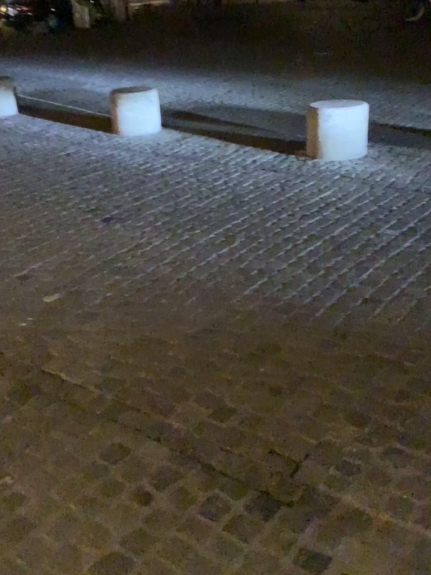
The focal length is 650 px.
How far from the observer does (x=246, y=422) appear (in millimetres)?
2287

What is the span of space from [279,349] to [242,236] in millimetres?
1265

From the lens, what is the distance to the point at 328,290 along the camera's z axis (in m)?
3.12

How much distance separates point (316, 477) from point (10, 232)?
2.72 m

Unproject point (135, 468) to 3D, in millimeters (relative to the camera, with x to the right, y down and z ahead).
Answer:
(-253, 575, 2089)

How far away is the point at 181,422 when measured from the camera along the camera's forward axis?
7.54 feet

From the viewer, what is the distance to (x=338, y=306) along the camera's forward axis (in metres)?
2.98

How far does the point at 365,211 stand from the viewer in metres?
4.16

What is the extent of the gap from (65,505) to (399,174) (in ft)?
12.7

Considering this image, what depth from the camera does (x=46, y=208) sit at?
4.43 metres

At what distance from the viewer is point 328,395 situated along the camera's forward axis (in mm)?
2400

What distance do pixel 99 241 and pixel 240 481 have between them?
2136mm

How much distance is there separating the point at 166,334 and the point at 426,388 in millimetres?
1091

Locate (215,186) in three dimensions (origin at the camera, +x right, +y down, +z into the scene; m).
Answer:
(0.00, -0.74, 4.76)

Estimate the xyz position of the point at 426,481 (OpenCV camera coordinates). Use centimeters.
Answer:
(64, 58, 199)

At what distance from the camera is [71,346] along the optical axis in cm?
279

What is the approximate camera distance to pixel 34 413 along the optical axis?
7.77 feet
